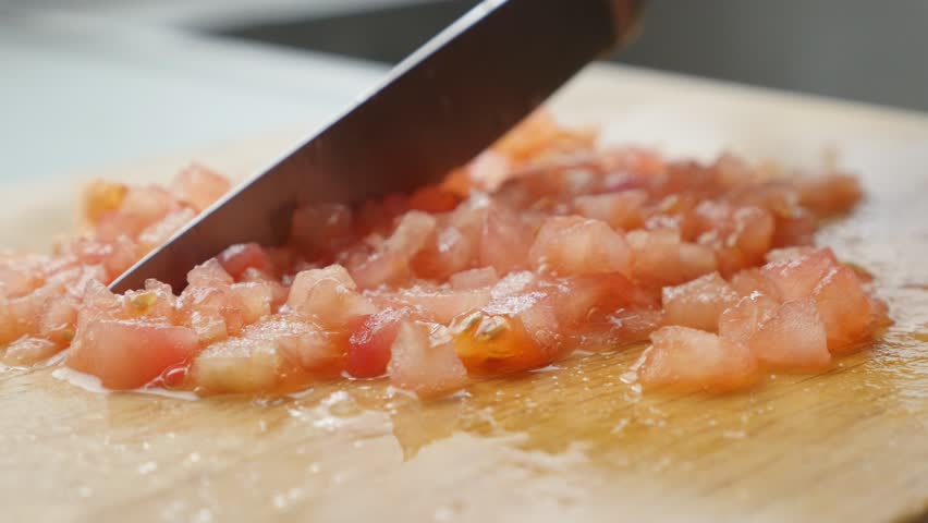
[request] How far does the diced tomato at pixel (130, 351) lie from the point of view of this shot?
[reply] About 17.2 cm.
